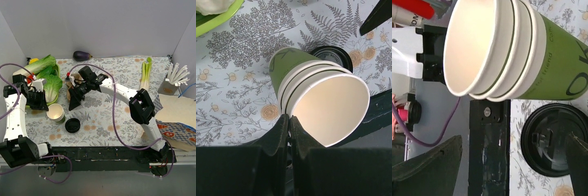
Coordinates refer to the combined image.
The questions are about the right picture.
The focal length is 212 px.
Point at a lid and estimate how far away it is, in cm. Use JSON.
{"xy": [555, 139], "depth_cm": 27.7}
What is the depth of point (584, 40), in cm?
28.8
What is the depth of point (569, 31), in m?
0.307
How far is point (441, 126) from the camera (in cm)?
58.8
